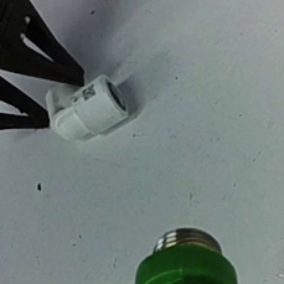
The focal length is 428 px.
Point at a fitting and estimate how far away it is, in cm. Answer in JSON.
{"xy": [87, 109], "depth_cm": 29.8}
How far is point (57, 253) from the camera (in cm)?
30.3
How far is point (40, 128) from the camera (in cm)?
34.4
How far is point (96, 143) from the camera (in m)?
0.326
